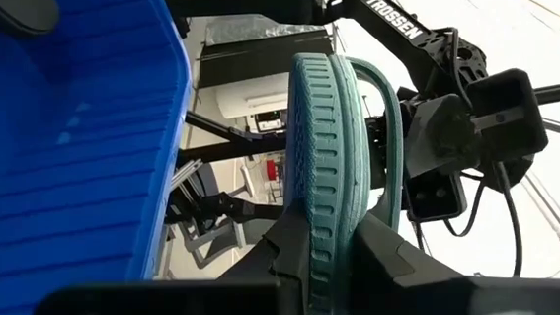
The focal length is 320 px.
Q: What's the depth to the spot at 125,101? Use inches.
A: 17 in
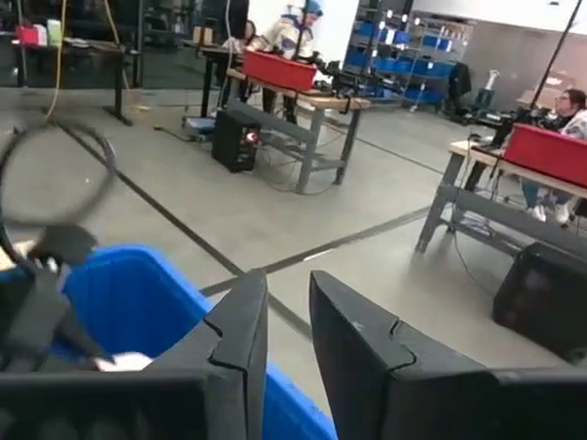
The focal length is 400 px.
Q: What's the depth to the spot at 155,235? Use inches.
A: 101 in
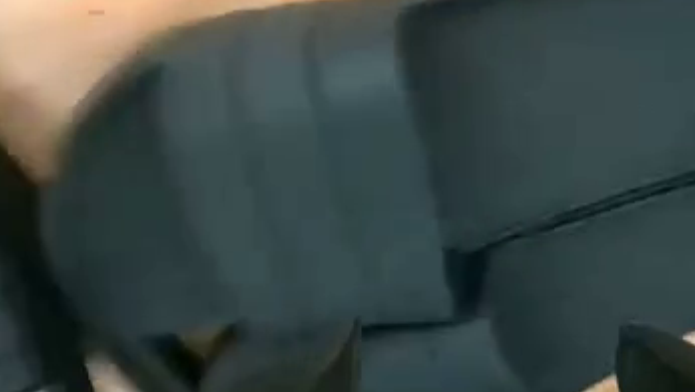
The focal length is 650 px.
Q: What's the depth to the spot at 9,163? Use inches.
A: 9 in
